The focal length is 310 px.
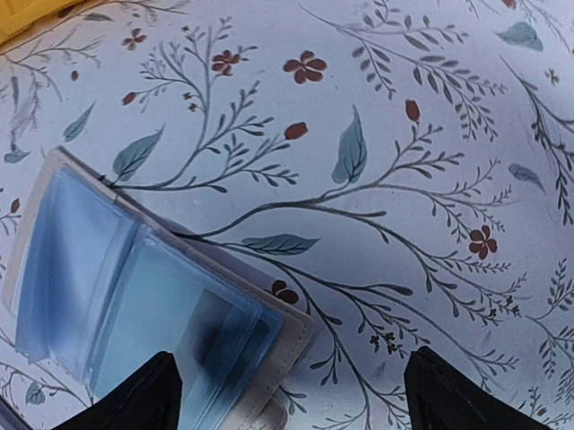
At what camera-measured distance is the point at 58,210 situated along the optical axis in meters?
0.126

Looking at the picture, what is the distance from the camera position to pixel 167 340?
11.9cm

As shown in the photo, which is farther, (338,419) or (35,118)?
(35,118)

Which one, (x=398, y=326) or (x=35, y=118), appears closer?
(x=398, y=326)

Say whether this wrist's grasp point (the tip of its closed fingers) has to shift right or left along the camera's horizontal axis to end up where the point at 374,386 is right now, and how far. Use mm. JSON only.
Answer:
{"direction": "right", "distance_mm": 35}

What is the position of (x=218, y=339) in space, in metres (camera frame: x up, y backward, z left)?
(-0.051, -0.116, 0.029)

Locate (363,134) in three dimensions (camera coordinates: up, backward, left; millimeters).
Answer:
(31, -116, -30)

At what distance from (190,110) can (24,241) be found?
12.6 centimetres

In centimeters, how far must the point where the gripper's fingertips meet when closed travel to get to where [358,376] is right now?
3.6

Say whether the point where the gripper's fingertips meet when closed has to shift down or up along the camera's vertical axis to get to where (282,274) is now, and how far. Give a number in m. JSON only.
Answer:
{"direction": "up", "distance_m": 0.029}

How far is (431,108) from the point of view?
0.113m

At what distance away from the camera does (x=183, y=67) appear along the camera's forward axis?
12.4 cm

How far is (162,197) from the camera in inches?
4.84

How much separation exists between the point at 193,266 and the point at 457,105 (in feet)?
0.429

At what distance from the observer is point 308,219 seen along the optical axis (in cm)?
11.6

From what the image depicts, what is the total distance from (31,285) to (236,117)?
0.480ft

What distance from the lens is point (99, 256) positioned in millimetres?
123

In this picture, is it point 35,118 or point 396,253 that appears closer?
point 396,253

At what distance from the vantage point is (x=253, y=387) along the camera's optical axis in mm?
115

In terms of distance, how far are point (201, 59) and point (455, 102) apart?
11.4 centimetres

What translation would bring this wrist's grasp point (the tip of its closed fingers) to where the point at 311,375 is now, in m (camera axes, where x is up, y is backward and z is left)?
(-0.014, -0.020, -0.008)

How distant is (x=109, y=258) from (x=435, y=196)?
5.63 inches

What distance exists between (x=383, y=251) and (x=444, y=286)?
0.100 feet

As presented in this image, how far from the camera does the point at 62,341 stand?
0.125 m

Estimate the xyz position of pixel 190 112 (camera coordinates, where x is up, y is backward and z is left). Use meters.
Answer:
(0.044, -0.123, 0.042)
